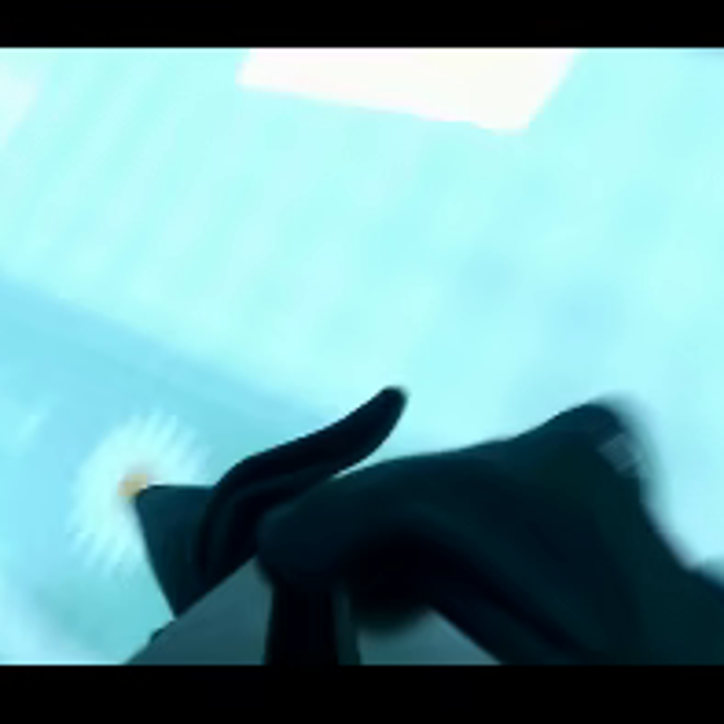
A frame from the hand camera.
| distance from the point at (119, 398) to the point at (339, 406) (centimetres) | 19 |
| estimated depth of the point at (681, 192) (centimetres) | 57 |
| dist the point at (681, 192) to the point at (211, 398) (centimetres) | 35 |
